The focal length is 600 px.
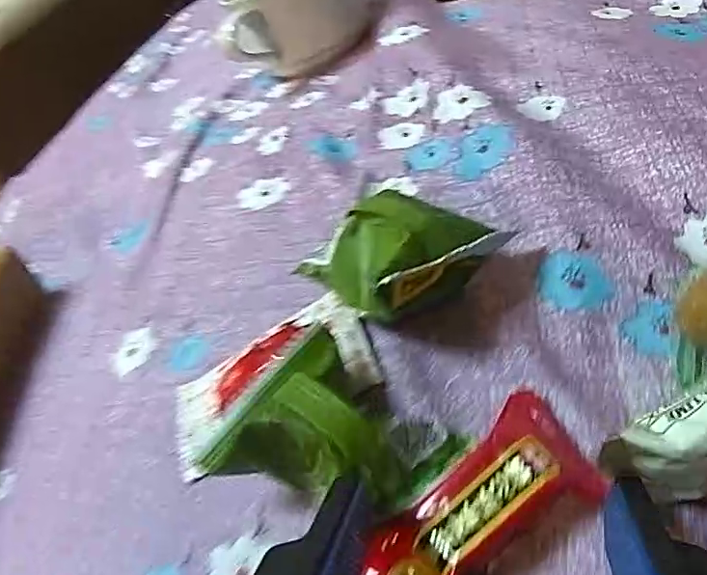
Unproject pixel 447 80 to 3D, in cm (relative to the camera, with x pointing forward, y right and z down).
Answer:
(25.1, 3.8, -9.2)

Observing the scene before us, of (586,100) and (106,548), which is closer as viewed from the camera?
(106,548)

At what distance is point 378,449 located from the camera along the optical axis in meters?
0.131

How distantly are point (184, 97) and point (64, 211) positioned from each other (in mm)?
123

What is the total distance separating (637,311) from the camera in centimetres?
14.9

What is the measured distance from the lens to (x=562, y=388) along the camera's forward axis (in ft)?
0.471

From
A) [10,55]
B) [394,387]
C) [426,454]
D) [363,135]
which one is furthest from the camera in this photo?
[10,55]

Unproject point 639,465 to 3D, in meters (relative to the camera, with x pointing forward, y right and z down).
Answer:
(0.101, 0.054, 0.034)

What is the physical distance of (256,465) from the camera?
14.4cm

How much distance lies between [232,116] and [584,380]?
276 millimetres

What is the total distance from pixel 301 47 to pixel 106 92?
1.024ft

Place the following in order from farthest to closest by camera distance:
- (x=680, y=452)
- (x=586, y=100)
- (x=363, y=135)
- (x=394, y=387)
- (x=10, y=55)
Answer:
(x=10, y=55)
(x=363, y=135)
(x=586, y=100)
(x=394, y=387)
(x=680, y=452)

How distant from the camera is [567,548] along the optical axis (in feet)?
0.381

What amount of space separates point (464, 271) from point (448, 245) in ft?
0.044

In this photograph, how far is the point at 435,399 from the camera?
158 mm

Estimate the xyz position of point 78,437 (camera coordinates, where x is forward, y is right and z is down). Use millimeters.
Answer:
(217, -114, 56)

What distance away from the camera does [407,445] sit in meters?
0.149

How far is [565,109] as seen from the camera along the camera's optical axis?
0.218 m

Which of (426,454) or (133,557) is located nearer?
(426,454)

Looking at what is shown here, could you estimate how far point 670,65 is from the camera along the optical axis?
217mm

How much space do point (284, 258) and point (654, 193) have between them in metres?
0.135

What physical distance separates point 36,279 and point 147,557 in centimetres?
19.9

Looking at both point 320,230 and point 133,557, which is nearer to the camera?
point 133,557
